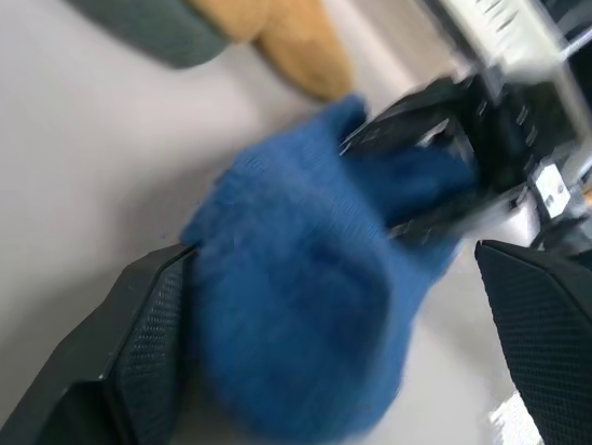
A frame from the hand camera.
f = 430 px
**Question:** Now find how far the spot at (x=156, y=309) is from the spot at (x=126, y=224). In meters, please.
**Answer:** approximately 0.031 m

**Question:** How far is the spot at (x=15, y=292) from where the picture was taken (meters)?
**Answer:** approximately 0.076 m

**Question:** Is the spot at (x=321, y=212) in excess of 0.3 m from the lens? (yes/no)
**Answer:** no

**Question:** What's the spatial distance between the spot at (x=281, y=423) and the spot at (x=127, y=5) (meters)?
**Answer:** approximately 0.124 m

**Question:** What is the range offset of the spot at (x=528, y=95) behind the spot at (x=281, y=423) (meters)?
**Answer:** approximately 0.102 m

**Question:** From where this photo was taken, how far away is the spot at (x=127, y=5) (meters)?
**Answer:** approximately 0.128 m

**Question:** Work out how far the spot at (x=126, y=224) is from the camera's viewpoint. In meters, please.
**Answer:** approximately 0.096 m

